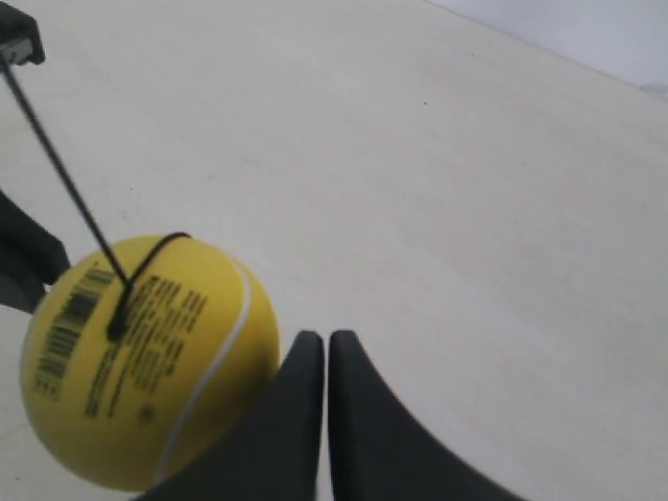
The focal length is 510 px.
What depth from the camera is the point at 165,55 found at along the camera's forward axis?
1.572 feet

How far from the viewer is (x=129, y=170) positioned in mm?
382

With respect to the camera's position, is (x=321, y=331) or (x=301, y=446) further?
(x=321, y=331)

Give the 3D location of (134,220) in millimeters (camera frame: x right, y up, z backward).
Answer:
(-135, 6, -351)

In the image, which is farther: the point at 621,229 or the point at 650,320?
the point at 621,229

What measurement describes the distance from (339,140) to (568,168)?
0.563 ft

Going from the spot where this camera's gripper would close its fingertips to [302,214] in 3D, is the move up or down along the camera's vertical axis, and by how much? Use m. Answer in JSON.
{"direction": "up", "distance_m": 0.042}

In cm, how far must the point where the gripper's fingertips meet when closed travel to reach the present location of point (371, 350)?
17.4

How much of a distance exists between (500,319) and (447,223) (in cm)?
7.6

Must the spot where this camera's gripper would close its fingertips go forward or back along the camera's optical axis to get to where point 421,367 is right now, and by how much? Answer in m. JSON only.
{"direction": "forward", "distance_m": 0.162}

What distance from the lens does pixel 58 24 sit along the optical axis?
1.687 feet

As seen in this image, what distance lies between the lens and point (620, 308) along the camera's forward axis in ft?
1.003

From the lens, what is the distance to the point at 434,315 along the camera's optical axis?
0.303m

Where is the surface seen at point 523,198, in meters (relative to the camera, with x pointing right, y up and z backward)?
(0.134, 0.022, -0.363)

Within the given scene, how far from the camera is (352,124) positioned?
1.365ft

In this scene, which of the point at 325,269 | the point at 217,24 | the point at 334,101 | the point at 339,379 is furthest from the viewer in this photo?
the point at 217,24

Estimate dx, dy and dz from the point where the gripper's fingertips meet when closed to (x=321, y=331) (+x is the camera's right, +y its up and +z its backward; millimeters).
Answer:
(-6, -27, -176)

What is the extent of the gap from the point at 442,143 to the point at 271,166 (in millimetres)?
133

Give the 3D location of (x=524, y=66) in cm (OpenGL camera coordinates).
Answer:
(17.3, 14.8, -46.8)

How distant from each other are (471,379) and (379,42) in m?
0.339

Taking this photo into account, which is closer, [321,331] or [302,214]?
[321,331]

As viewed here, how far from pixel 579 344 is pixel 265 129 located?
0.270 meters

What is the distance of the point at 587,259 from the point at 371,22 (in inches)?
12.59

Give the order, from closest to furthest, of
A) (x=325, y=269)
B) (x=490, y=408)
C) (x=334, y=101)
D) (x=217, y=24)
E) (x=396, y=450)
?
(x=396, y=450), (x=490, y=408), (x=325, y=269), (x=334, y=101), (x=217, y=24)

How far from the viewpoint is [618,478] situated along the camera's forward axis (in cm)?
24.5

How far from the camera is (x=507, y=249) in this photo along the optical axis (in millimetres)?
334

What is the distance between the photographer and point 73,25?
0.513 metres
